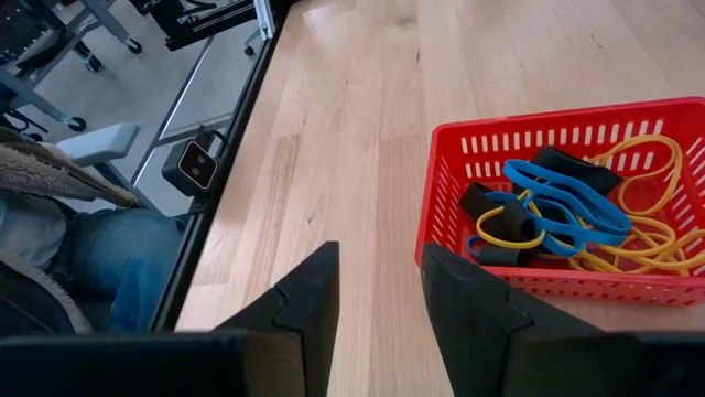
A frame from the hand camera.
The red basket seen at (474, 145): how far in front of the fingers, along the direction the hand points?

around 6.3 in

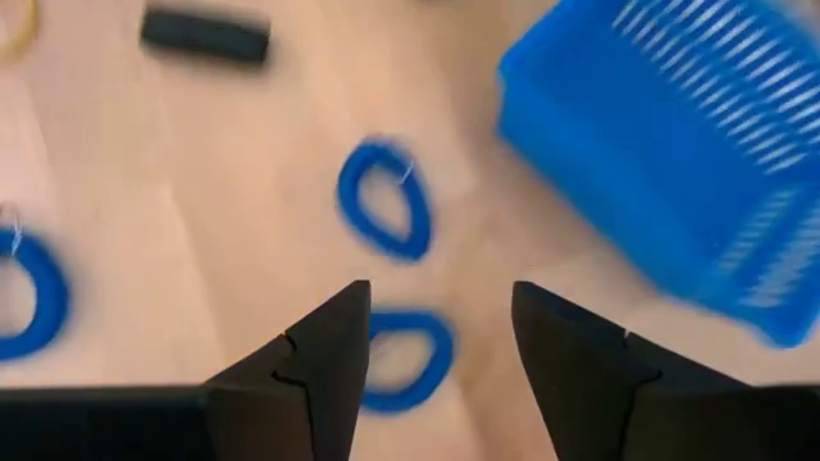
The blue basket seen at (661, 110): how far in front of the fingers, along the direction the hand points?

around 5.2 in

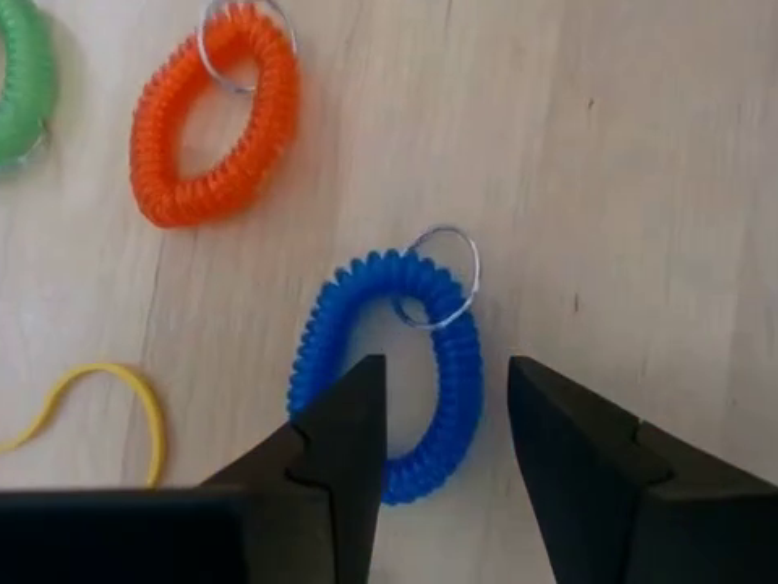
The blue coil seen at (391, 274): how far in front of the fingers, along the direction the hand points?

around 0.8 in

